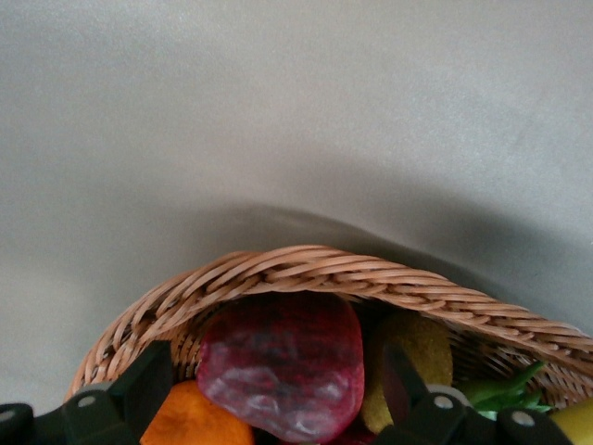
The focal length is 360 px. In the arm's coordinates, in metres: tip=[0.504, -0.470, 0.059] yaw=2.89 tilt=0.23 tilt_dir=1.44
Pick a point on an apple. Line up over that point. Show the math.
Apple: pixel (283, 364)
Spot straight below the gripper: (276, 362)
Gap right in the picture ≈ 0.003 m
Gap up in the picture ≈ 0.006 m
Picture right, in the arm's axes = (cos(yaw), sin(yaw)) = (cos(2.89), sin(2.89)) = (-0.969, 0.249)
Picture up, in the arm's axes = (-sin(yaw), cos(yaw)) = (-0.249, -0.969)
Move = gap right × picture right + gap up × picture up = 0.003 × (-0.969, 0.249) + 0.006 × (-0.249, -0.969) = (-0.004, -0.005) m
New position = tip + move = (0.504, -0.470) + (-0.004, -0.005) = (0.500, -0.475) m
Length of the move = √((-0.004)² + (-0.005)²) = 0.006 m
Lined up already (within 0.02 m)? 0.006 < 0.02, so yes
